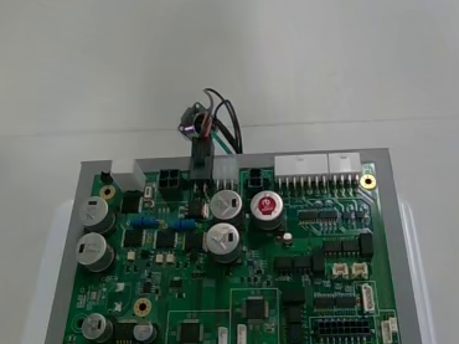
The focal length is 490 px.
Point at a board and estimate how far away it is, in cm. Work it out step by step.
Pixel: (310, 319)
Edge pixels: (71, 299), (393, 299)
Apparent size = 393 - 71 = 322 px
True size ≈ 17.3 cm
Distance = focal length × true size / apparent size = 490 × 17.3 / 322 = 26.3 cm
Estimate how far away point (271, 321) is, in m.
0.252
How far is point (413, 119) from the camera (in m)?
0.477
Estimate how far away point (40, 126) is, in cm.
52.0
